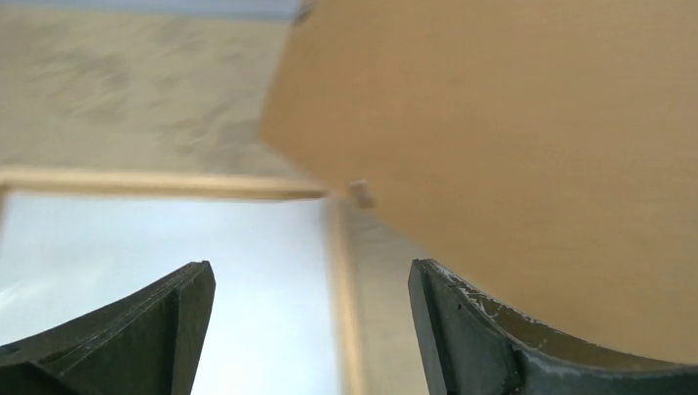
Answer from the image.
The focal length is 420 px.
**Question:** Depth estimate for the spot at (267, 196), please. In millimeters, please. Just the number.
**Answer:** 456

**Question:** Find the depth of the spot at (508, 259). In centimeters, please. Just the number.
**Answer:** 20.8

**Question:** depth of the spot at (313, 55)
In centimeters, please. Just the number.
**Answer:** 29.2

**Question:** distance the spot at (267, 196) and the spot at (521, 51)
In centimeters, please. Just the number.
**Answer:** 31.1

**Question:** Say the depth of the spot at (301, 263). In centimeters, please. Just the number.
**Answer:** 43.3

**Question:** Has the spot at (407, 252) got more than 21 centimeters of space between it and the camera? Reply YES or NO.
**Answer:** YES

